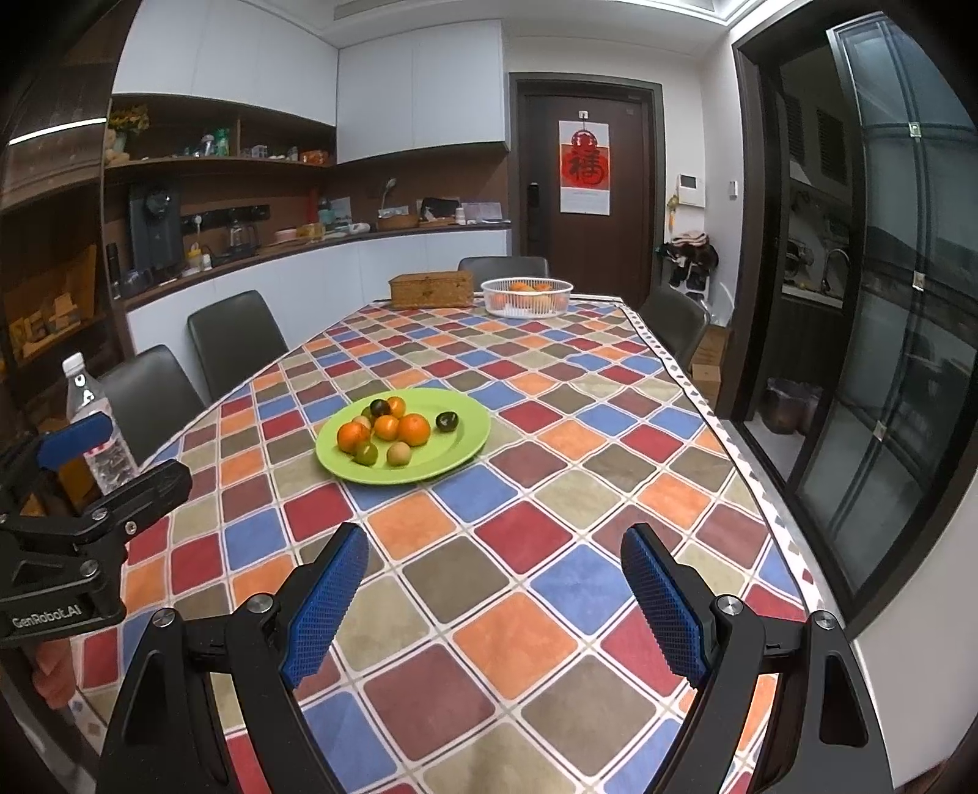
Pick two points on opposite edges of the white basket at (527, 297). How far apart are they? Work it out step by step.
Actual span ~ 23.3 cm
Opposite edges: (483, 298), (569, 298)
Span in pixels = 569 - 483 = 86 px
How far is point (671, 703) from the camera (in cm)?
17.9
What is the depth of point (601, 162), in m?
2.002
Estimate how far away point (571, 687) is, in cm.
20.2
